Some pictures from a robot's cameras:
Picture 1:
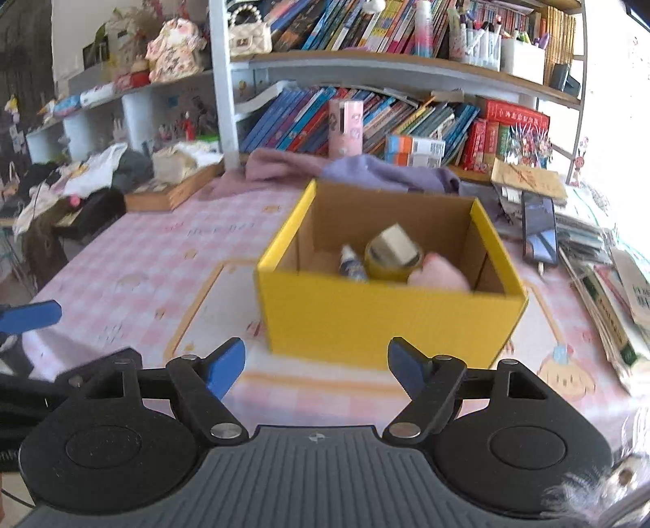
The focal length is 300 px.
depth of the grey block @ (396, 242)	15.9 inches
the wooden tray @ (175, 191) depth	25.1 inches
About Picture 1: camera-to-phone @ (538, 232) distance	17.9 inches
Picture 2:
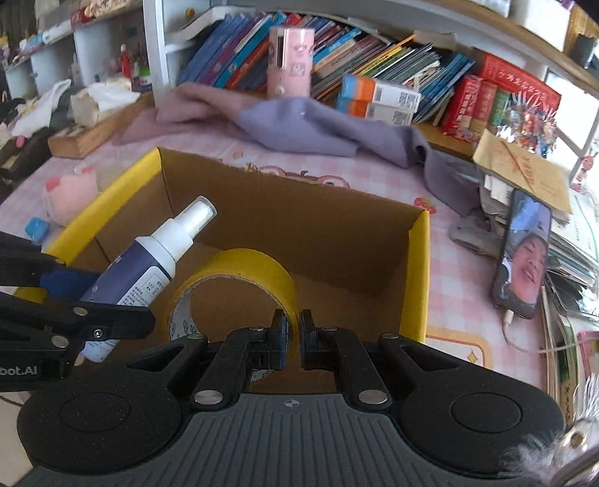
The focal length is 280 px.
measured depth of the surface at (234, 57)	20.3 inches
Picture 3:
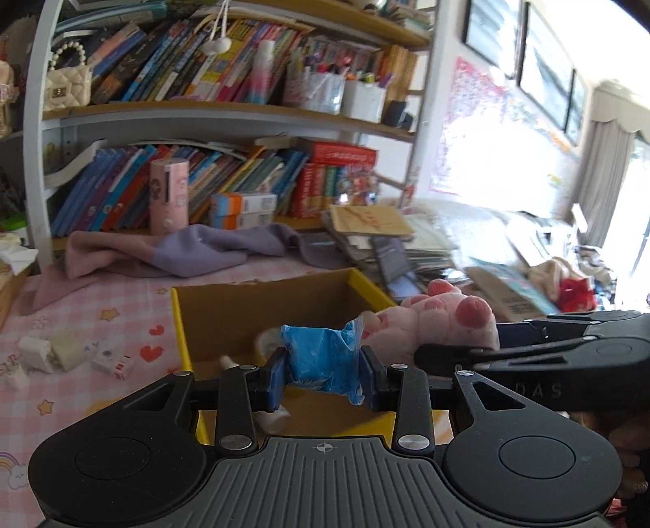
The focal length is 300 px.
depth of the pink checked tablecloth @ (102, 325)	14.9 inches
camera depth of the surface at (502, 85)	47.9 inches
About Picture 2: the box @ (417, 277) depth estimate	6.1 inches
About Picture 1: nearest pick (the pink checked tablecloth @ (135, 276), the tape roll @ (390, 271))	The tape roll
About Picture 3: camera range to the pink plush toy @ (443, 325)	6.7 inches
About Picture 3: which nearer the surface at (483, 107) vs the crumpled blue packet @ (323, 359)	The crumpled blue packet @ (323, 359)
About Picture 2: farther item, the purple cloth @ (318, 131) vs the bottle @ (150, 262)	The purple cloth
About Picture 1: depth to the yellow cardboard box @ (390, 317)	10.1 inches
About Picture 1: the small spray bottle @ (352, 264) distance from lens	16.1 inches
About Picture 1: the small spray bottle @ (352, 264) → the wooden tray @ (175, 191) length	18.6 inches
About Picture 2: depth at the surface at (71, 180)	11.0 inches
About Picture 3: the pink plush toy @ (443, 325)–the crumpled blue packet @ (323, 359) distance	3.2 inches
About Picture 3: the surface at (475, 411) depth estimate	2.7 inches
